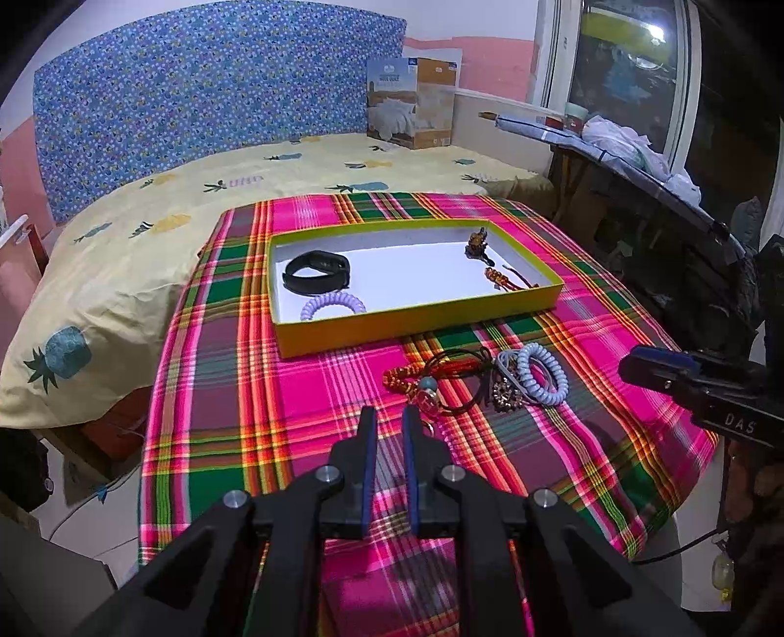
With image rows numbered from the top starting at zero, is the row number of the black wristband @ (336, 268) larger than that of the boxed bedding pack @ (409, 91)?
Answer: yes
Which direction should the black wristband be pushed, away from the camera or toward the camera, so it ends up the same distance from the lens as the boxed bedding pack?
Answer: away from the camera
